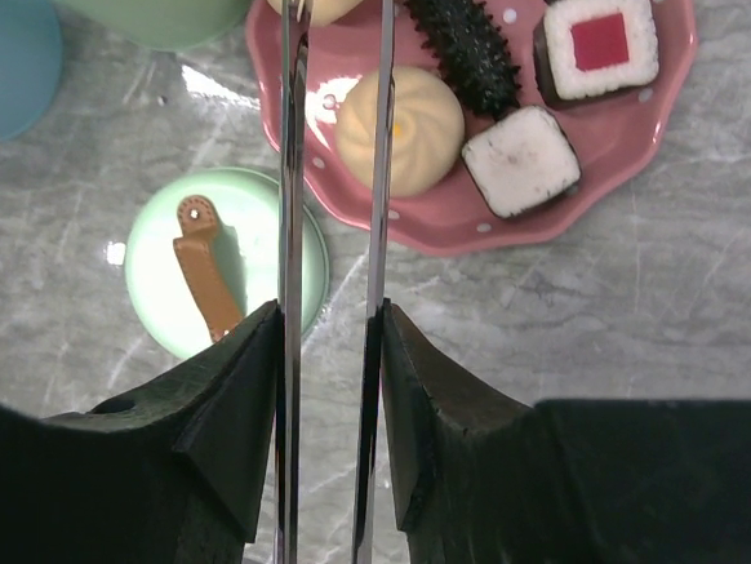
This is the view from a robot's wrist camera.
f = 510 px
Prompt: Say the green lid at (229, 262) is blown rightward. Does it drift toward the middle or the edge of the image?
Response: the middle

Prompt: If only the green lid at (229, 262) can be moved, which way, left or right, should it go in the camera image to line up with the gripper?
Response: right

